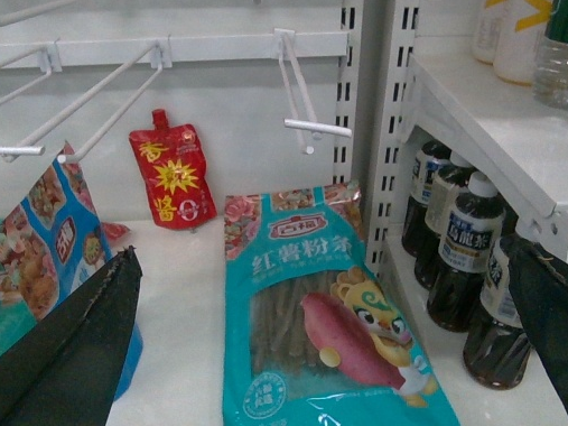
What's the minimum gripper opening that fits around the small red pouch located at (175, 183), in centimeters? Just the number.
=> 9.0
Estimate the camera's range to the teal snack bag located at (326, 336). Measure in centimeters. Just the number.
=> 43.3
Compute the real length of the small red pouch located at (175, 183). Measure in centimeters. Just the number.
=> 17.8
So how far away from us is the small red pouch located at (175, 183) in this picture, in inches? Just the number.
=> 24.8
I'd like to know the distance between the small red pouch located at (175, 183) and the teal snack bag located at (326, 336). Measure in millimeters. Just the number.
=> 311
